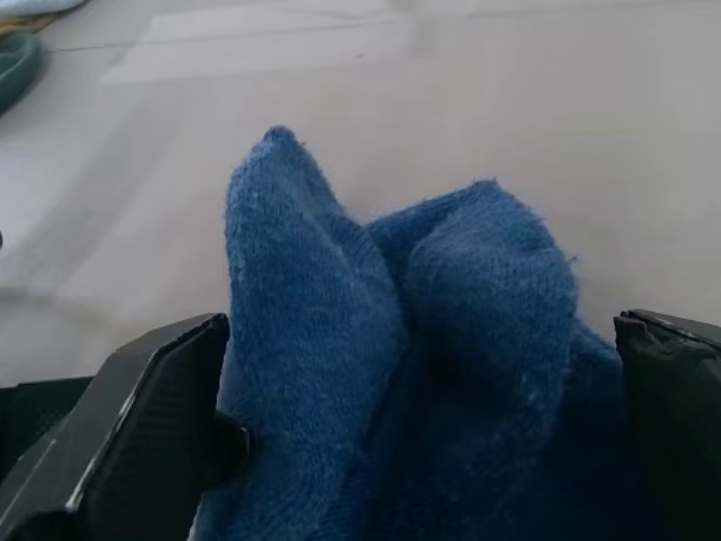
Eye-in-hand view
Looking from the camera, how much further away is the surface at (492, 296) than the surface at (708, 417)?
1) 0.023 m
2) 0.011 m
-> 1) 0.023 m
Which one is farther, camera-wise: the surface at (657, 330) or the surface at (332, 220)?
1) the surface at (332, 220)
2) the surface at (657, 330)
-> 1) the surface at (332, 220)
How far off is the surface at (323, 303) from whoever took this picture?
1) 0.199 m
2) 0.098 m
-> 2) 0.098 m
